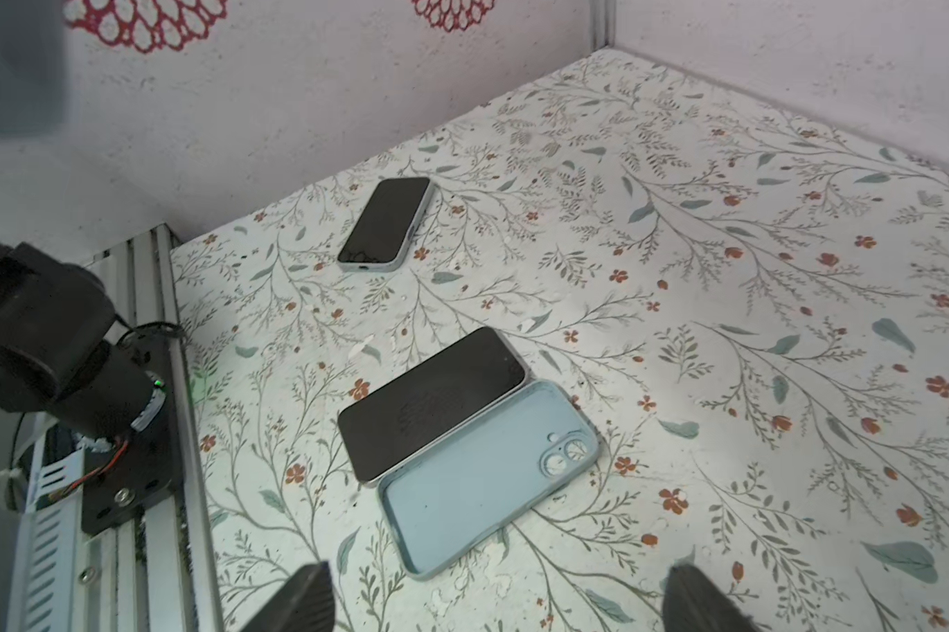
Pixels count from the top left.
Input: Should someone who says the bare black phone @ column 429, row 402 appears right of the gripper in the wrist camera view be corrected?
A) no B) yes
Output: B) yes
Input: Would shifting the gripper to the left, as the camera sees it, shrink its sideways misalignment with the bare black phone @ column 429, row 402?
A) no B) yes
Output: B) yes
